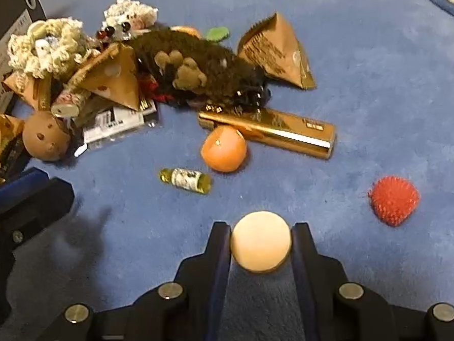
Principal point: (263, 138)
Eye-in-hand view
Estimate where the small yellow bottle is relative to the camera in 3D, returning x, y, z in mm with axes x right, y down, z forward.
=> (-38, 17, 160)
